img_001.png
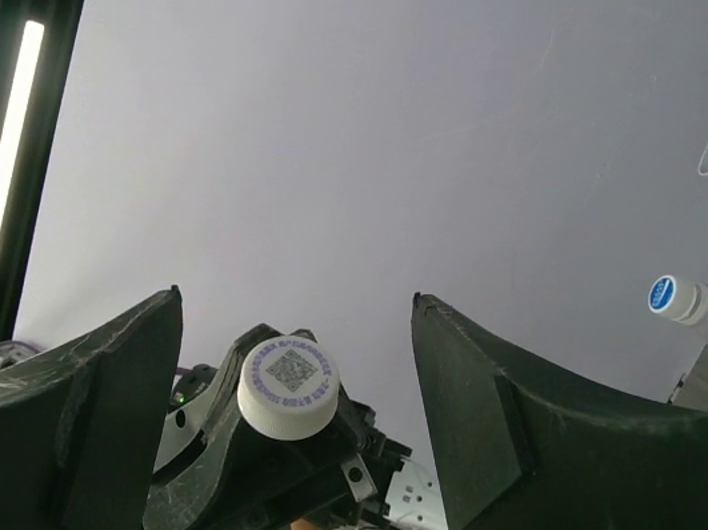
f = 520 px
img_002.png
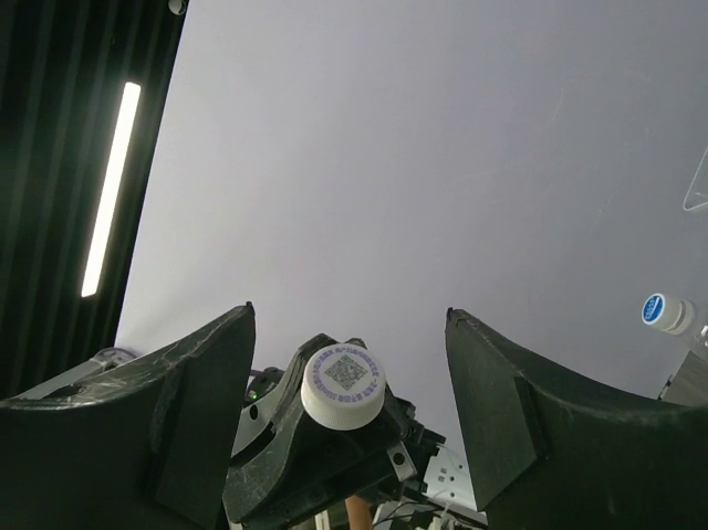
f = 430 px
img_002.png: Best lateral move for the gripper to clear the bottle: left.
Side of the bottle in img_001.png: right.
